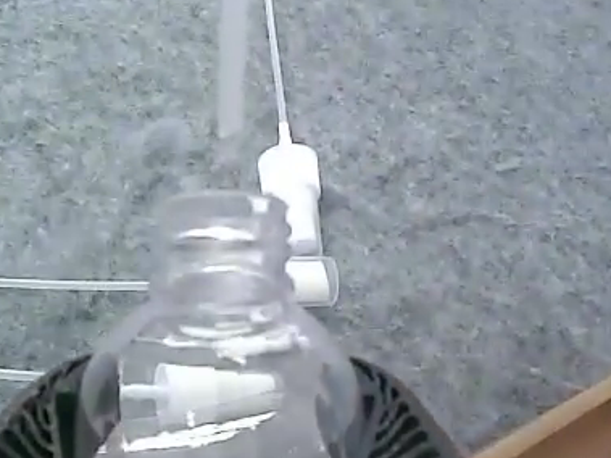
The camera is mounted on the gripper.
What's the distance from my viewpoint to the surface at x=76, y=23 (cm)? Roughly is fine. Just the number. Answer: 32
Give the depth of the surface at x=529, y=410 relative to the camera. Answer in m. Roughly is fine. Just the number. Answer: 0.29
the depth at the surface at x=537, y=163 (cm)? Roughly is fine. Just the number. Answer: 36
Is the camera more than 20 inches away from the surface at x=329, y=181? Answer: No.
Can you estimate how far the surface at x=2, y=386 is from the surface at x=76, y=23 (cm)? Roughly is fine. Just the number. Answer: 17
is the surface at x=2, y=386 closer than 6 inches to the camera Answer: No.
